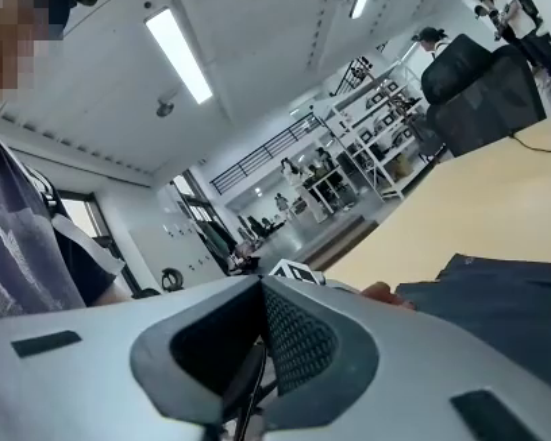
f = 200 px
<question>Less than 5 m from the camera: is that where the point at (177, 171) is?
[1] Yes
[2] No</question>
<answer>1</answer>
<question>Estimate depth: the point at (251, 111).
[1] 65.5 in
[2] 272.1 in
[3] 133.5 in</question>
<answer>3</answer>
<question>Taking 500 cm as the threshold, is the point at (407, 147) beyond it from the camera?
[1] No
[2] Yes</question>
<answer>1</answer>
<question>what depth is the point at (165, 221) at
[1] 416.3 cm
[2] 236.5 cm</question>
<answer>2</answer>
